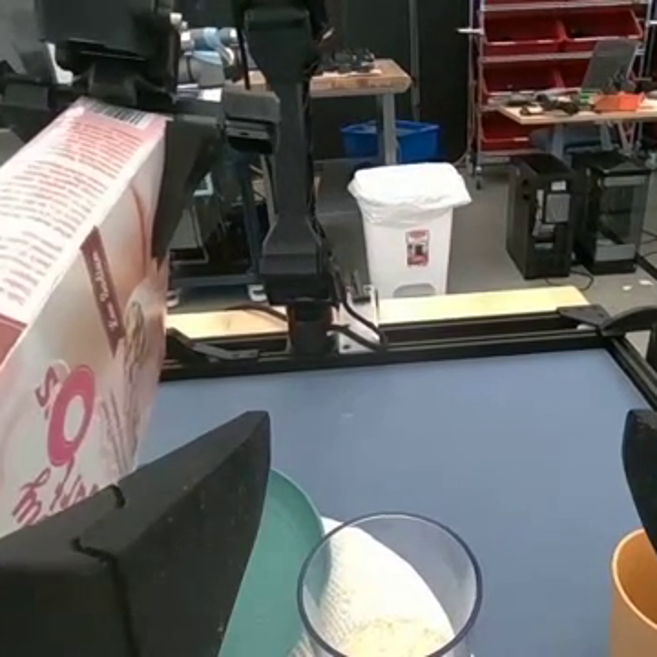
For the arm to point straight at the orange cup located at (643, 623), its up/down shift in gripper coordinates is 19 centimeters down.
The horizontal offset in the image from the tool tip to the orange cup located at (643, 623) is 12 centimeters to the right.
